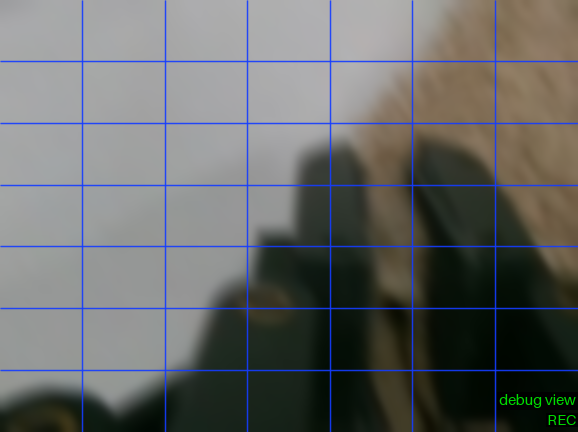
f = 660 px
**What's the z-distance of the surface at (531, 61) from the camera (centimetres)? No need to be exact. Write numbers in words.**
Eleven centimetres

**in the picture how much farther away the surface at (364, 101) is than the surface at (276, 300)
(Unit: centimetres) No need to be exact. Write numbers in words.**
Six centimetres

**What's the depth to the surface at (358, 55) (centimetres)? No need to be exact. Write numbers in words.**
Thirteen centimetres

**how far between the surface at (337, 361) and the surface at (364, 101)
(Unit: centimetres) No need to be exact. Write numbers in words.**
Six centimetres

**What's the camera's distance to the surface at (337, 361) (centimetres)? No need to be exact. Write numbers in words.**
Eight centimetres

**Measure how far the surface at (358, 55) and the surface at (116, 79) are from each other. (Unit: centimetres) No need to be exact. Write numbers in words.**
Five centimetres

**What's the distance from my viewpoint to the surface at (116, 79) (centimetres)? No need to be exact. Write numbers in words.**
Twelve centimetres

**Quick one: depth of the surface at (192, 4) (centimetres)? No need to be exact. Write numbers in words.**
Thirteen centimetres

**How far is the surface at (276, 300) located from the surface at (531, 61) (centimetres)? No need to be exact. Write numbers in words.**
Seven centimetres

